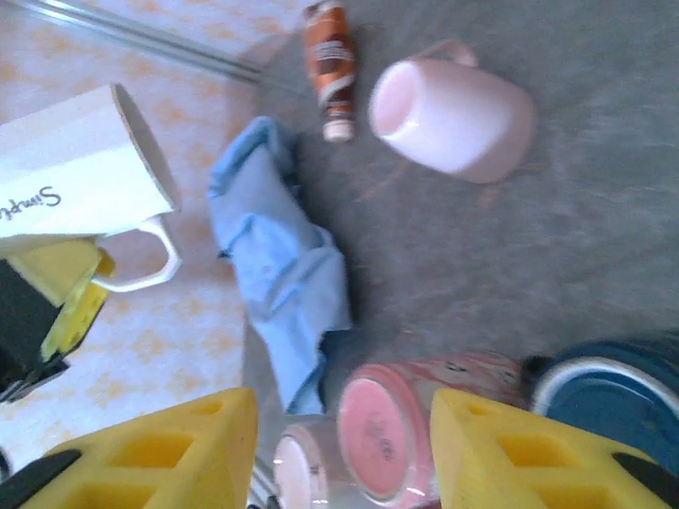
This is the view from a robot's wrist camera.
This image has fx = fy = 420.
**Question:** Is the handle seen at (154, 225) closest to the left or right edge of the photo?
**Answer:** left

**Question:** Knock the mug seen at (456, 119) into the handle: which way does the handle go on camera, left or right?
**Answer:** left

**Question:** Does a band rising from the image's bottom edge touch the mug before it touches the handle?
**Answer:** no

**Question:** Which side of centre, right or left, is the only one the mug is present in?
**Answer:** right

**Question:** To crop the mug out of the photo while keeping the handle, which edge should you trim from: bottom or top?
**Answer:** top

